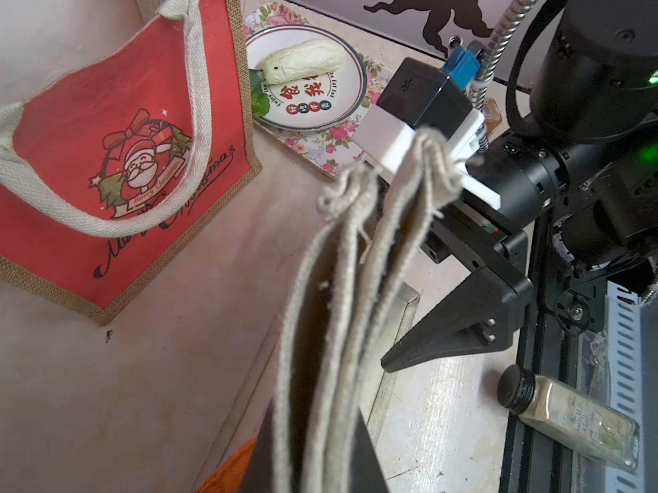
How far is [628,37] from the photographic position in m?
0.156

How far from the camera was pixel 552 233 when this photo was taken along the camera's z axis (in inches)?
17.72

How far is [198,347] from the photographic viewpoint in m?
0.344

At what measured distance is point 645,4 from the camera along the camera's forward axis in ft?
0.519

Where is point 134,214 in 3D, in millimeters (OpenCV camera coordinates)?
(-192, -30, 311)

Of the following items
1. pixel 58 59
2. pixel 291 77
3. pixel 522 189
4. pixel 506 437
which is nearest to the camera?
pixel 522 189

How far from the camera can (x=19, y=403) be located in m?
0.300

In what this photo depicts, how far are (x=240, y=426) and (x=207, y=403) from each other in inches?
1.55

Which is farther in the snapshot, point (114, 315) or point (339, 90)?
point (339, 90)

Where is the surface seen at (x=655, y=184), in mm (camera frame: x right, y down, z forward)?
(211, -38, 229)

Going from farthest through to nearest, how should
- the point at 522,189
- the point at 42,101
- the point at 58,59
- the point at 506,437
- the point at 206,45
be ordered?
the point at 506,437, the point at 58,59, the point at 206,45, the point at 522,189, the point at 42,101

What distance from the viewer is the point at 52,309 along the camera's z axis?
33.4cm

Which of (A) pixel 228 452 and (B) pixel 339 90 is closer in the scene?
(A) pixel 228 452

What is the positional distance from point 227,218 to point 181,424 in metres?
0.212

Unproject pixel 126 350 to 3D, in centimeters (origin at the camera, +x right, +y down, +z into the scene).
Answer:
(-20.9, 10.0, 33.2)

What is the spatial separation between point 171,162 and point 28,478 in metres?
0.293

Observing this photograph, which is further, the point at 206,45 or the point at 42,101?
the point at 206,45

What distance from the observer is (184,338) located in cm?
34.5

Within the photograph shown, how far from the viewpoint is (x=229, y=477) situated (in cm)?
6.8

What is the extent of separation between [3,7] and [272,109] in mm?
288

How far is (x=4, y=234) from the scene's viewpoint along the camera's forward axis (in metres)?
0.197

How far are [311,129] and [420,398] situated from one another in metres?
0.332

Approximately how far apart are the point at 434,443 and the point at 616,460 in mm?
153
